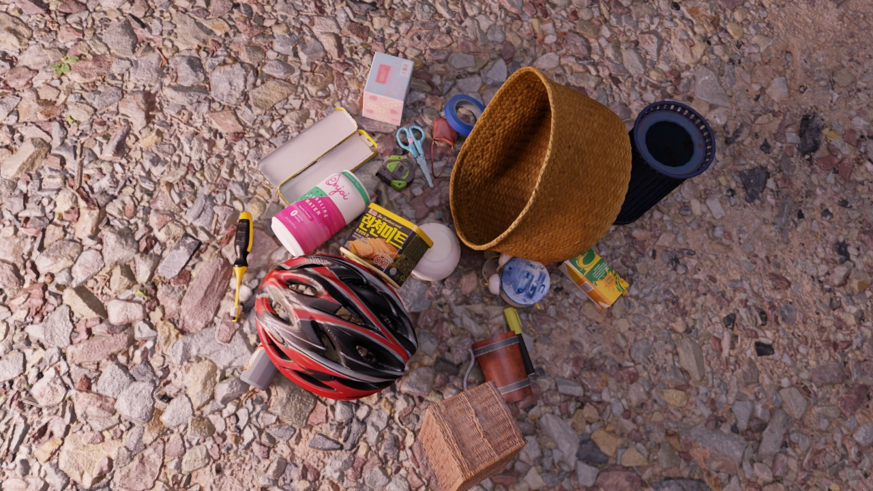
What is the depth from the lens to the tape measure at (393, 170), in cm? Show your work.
Edges: (385, 161), (411, 182)
True size across the line of sight ~ 6.4 cm
Size in the image = sqrt((411 - 385)**2 + (182 - 161)**2) = 33 px
Focal length ~ 630 px
Distance = focal length * true size / size in the image = 630 * 6.4 / 33 = 122.2 cm
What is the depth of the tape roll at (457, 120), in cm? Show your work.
Edges: (474, 97), (454, 130)
True size across the line of sight ~ 7.4 cm
Size in the image = sqrt((474 - 454)**2 + (130 - 97)**2) = 39 px
Distance = focal length * true size / size in the image = 630 * 7.4 / 39 = 119.5 cm
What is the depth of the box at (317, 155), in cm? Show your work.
Edges: (277, 193), (366, 132)
True size across the line of sight ~ 20.2 cm
Size in the image = sqrt((366 - 277)**2 + (193 - 132)**2) = 108 px
Distance = focal length * true size / size in the image = 630 * 20.2 / 108 = 117.8 cm
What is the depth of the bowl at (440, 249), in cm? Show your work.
Edges: (435, 222), (435, 281)
True size across the line of sight ~ 10.7 cm
Size in the image = 281 - 222 = 59 px
Distance = focal length * true size / size in the image = 630 * 10.7 / 59 = 114.3 cm
